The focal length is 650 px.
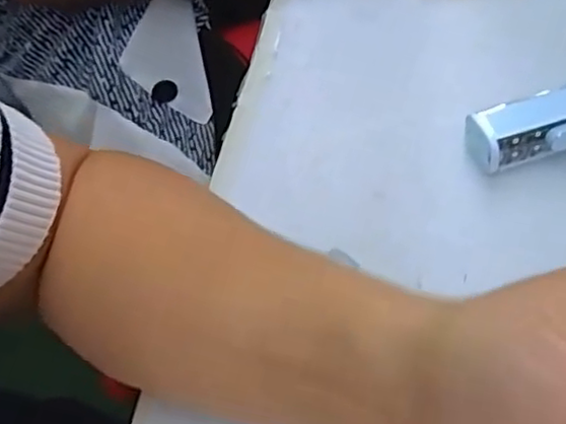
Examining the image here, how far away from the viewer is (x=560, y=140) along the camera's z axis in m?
0.400

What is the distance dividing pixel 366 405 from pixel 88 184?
0.582 ft

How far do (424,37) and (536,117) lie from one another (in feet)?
0.462

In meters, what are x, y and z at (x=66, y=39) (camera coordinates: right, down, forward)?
(-0.214, -0.175, 0.681)

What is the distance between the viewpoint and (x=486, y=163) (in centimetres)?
40.1

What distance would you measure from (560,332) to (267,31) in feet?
1.358

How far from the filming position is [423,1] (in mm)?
531

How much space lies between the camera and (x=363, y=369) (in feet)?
0.601

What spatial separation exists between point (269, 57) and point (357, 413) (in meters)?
0.351

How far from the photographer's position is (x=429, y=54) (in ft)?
1.612

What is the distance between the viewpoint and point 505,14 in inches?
20.50

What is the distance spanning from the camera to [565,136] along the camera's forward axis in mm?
399

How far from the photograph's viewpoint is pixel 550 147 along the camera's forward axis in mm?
404

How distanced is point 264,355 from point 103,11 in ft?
1.722

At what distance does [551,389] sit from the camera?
0.144 meters

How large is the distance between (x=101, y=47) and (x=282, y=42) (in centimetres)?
23.2

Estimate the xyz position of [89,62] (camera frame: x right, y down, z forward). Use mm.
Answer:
(-187, -149, 669)

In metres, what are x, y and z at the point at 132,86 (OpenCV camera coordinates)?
(-0.146, -0.126, 0.668)
